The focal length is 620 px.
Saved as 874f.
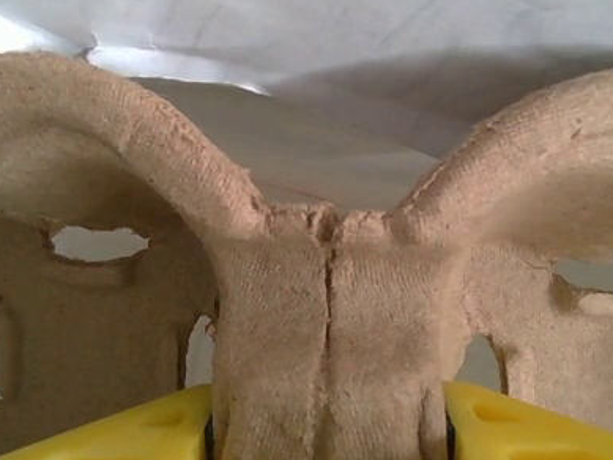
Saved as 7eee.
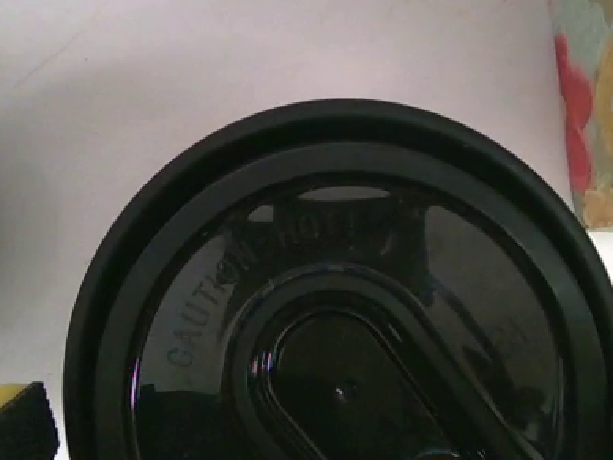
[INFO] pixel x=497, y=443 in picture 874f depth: 7 centimeters.
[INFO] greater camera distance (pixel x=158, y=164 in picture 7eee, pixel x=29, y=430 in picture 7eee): Pixel x=158, y=164 in picture 7eee.
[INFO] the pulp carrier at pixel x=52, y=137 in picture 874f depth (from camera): 8 centimeters.
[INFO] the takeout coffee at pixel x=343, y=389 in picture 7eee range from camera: 10 centimeters.
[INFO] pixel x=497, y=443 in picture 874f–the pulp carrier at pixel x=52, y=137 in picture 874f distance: 7 centimeters.
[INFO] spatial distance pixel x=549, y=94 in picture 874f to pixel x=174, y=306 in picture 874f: 7 centimeters.
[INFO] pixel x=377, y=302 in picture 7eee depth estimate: 10 centimeters.
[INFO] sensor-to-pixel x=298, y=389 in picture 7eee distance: 10 centimeters.
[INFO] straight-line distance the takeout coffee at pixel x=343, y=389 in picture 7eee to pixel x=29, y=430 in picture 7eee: 5 centimeters.
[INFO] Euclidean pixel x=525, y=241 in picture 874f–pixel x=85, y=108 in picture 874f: 7 centimeters.
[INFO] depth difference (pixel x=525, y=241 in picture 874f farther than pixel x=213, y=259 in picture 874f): 2 centimeters.
